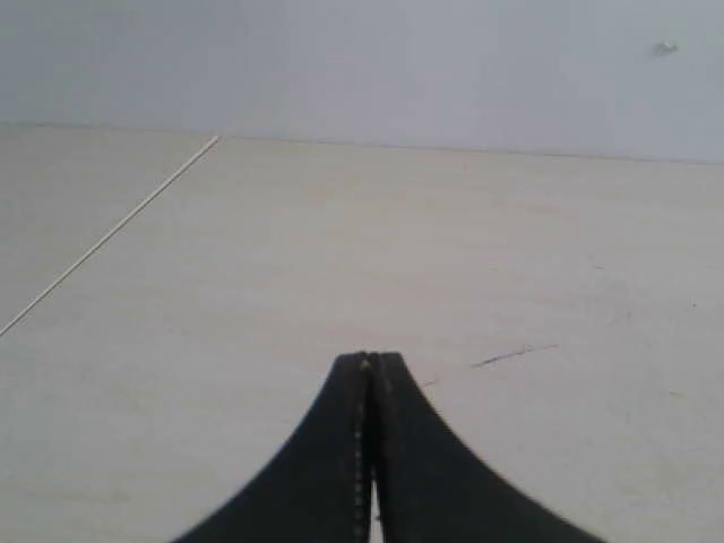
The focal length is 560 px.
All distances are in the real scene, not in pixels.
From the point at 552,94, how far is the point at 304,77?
284 millimetres

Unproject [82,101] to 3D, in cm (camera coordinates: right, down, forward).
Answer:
(-35.3, -18.4, 71.3)

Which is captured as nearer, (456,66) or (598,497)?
(598,497)

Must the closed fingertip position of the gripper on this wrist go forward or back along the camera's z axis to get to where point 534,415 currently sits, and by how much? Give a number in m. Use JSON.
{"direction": "forward", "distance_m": 0.227}

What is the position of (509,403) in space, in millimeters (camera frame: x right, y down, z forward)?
(95, 99, 355)

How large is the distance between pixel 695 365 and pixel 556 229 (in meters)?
0.19

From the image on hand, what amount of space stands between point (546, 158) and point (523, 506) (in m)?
0.65

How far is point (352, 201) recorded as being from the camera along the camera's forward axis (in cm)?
58.4

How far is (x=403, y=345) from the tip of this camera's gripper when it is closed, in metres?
0.28

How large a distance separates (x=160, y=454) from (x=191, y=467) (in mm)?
22

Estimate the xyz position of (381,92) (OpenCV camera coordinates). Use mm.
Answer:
(26, -181, 656)

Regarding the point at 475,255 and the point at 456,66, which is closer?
the point at 475,255

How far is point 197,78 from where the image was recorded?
2.217ft

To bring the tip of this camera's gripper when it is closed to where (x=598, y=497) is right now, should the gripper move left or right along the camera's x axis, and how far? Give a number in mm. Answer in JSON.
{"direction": "right", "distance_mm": 126}

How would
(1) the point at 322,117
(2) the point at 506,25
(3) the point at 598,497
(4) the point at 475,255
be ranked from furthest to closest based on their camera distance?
(1) the point at 322,117, (2) the point at 506,25, (4) the point at 475,255, (3) the point at 598,497

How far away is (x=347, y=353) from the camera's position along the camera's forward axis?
393 mm

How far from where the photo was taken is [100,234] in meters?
0.53

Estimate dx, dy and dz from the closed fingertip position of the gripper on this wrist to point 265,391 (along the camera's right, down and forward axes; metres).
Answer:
(-0.064, 0.064, 0.246)

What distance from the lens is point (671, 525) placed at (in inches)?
11.26

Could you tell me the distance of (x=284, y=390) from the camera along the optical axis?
36.7 cm

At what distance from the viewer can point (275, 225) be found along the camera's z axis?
1.796ft

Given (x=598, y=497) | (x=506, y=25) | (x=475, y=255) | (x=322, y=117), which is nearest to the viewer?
(x=598, y=497)

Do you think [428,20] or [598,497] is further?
[428,20]

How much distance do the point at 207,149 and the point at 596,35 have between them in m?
0.47

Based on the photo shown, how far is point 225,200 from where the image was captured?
0.59 meters

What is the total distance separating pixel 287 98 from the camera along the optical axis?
0.68 m

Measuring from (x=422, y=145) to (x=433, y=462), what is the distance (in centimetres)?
63.2
